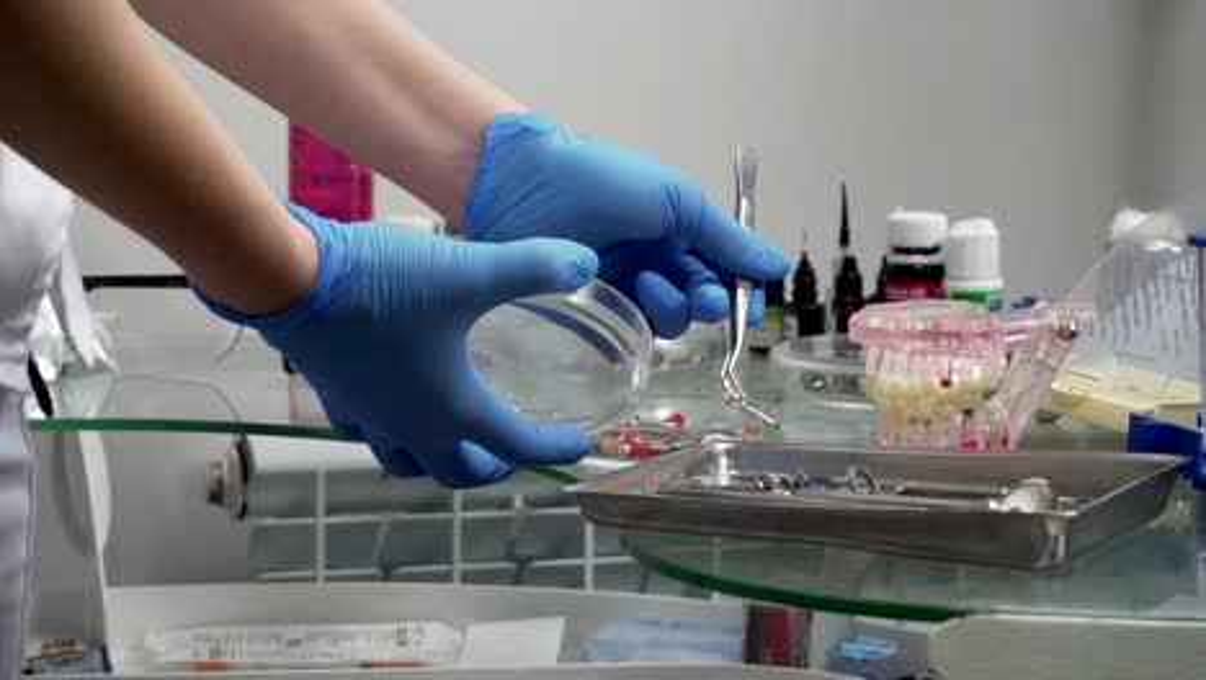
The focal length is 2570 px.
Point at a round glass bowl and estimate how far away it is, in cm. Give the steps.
Position in the image: (565, 356)
Edge pixels: (470, 349), (648, 361)
Size in pixels = √((648 - 470)² + (361 - 349)²) = 178 px
True size ≈ 8.3 cm
Distance from the camera = focal length · true size / size in pixels = 2570 · 8.3 / 178 = 119.8 cm
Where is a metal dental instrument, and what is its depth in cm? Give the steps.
Position in the image: (874, 493)
Edge pixels: (658, 488), (1055, 498)
Size in pixels = √((1055 - 658)² + (498 - 488)²) = 397 px
True size ≈ 17.3 cm
Distance from the camera = focal length · true size / size in pixels = 2570 · 17.3 / 397 = 112.0 cm
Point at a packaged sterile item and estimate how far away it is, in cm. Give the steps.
Position in the image: (305, 647)
Edge pixels: (145, 650), (462, 642)
Size in pixels = √((462 - 145)² + (650 - 642)²) = 317 px
True size ≈ 19.2 cm
Distance from the camera = focal length · true size / size in pixels = 2570 · 19.2 / 317 = 155.7 cm
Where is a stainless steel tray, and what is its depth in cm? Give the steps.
Position in the image: (898, 524)
Edge pixels: (573, 488), (1166, 503)
Size in pixels = √((1166 - 573)² + (503 - 488)²) = 593 px
True size ≈ 24.8 cm
Distance from the camera = focal length · true size / size in pixels = 2570 · 24.8 / 593 = 107.5 cm
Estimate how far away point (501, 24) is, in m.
1.897
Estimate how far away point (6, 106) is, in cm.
89.4
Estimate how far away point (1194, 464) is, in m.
1.186
